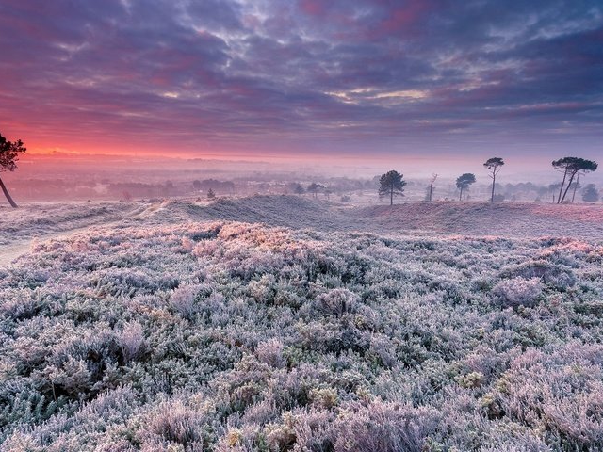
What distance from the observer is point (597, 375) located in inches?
168

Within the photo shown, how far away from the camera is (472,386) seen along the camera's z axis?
4.64m

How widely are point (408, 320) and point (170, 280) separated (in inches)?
248

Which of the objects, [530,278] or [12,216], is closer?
[530,278]

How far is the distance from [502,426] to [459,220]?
58.3 m

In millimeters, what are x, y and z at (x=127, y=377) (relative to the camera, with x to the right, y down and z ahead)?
(-2578, 2272, 5186)

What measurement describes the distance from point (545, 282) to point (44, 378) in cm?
1224

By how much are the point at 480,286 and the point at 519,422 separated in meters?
6.76

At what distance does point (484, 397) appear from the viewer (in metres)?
4.12

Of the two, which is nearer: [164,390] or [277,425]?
[277,425]

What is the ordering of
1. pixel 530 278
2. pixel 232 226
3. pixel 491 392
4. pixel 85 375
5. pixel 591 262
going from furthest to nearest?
1. pixel 232 226
2. pixel 591 262
3. pixel 530 278
4. pixel 85 375
5. pixel 491 392

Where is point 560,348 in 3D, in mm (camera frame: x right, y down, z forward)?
(4615, 2195, 5495)

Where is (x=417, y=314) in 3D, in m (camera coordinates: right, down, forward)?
(2.67, 2.01, 7.31)

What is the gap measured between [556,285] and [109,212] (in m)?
43.3

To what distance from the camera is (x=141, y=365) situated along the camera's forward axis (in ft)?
18.2

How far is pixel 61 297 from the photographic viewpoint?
7.98 m

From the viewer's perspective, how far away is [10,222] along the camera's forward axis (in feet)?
96.1

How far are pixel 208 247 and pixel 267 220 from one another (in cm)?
3597

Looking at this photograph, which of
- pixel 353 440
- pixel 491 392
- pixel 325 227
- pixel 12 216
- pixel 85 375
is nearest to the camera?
pixel 353 440

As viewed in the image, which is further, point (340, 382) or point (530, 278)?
point (530, 278)

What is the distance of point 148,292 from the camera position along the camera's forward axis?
854cm

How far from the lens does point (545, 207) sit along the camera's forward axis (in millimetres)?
58604

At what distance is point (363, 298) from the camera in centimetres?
868
